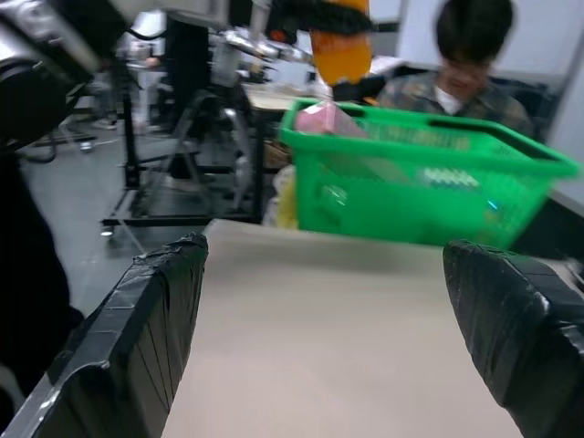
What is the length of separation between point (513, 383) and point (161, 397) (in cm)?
6.8

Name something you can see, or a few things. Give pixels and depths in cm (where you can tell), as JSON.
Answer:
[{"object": "person", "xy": [456, 64], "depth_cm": 94.9}, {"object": "pink carton", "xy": [321, 119], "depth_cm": 51.9}, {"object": "green basket", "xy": [429, 192]}]

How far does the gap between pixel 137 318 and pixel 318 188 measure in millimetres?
497

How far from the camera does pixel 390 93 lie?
1180 mm

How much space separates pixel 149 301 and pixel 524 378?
0.071 metres

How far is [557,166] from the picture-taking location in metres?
0.471

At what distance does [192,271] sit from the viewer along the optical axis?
0.090 metres

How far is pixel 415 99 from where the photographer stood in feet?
3.683

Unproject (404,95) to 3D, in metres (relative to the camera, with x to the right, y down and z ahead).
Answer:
(0.370, -0.398, 1.142)

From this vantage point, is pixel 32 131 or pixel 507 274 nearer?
pixel 507 274

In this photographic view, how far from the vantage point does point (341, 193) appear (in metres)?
0.545

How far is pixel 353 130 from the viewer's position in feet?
1.796

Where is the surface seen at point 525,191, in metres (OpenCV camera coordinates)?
(0.329, -0.040, 0.497)

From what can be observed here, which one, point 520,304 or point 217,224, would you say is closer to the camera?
point 520,304

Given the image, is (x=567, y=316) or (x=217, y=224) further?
(x=217, y=224)

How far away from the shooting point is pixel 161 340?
68mm

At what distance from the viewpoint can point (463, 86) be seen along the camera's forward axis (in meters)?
1.004
